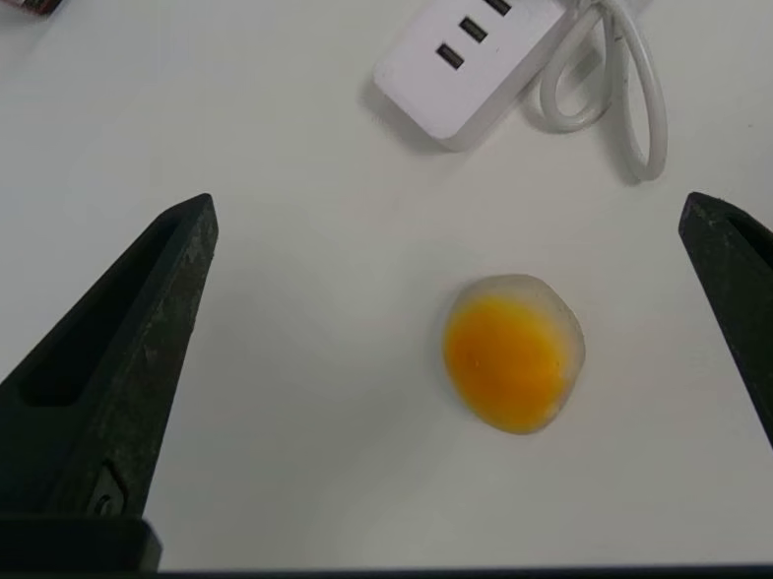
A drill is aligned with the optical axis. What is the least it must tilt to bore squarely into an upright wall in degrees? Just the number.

69

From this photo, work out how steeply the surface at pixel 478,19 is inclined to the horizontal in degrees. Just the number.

1

